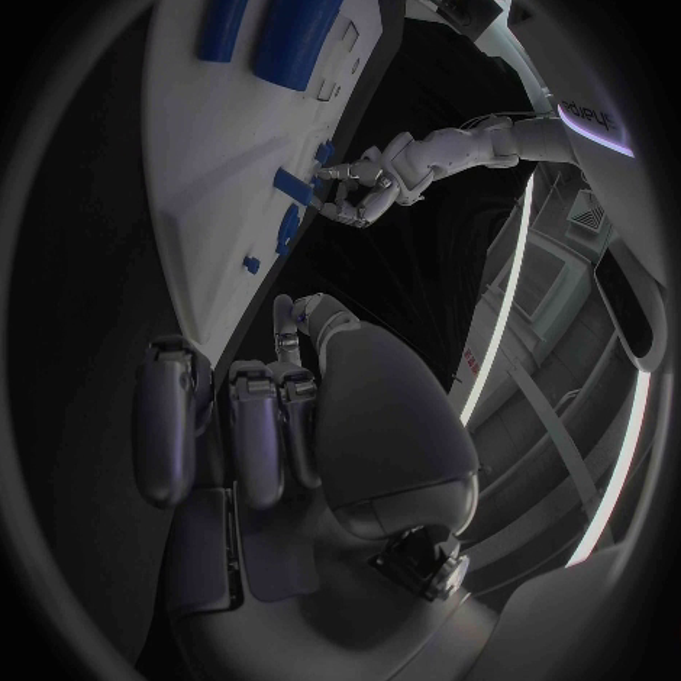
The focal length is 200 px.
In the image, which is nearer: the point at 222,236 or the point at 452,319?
the point at 222,236

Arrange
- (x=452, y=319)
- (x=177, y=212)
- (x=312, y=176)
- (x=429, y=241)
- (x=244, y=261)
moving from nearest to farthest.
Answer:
(x=177, y=212), (x=244, y=261), (x=312, y=176), (x=429, y=241), (x=452, y=319)

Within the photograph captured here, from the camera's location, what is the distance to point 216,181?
0.263 ft

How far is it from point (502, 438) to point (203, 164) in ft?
10.74

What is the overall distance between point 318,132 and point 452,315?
1.27 m

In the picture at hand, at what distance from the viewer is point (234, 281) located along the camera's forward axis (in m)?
0.16

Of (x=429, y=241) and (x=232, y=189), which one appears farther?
(x=429, y=241)

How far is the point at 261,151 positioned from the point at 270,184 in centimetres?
3.2

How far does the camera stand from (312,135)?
202 mm

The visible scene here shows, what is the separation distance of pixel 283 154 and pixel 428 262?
102.8cm

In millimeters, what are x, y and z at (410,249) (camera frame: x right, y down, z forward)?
(360, -370, 928)

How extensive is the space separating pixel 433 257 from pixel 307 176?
92.8 centimetres

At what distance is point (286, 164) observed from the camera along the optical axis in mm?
155

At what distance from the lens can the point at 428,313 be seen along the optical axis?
3.599ft

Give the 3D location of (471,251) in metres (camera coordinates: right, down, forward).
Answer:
(0.888, -0.480, 1.107)

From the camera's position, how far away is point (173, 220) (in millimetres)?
61

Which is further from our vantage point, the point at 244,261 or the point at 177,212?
the point at 244,261

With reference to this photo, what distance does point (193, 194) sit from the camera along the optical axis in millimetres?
71

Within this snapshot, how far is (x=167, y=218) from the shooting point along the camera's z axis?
2.43 inches

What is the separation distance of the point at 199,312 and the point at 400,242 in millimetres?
954

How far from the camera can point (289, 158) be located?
0.508ft

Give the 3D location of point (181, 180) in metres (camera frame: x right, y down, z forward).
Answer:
(-0.076, -0.063, 0.064)

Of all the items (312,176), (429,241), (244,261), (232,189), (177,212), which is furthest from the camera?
(429,241)
